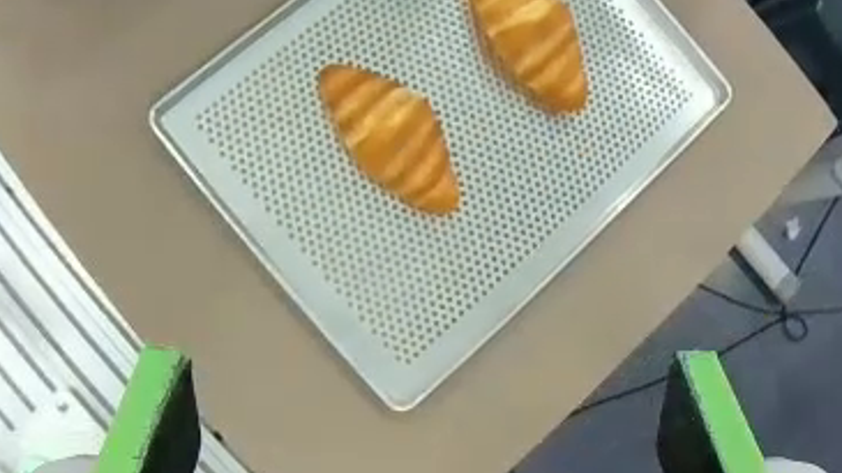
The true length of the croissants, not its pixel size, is 0.140 meters.
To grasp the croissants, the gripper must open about 0.072 meters.
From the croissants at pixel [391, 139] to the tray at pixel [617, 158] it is 0.204 meters.
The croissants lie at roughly 0.622 meters from the camera.
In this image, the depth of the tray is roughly 0.699 meters.
